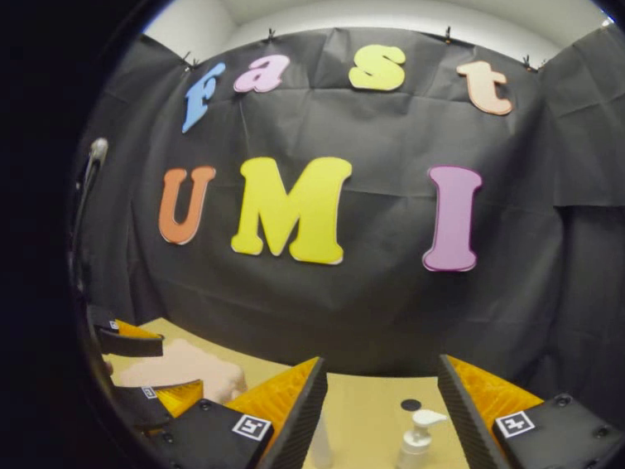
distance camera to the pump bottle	26.9 cm
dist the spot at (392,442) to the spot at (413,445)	19.0 cm
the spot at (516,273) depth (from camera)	66.3 cm
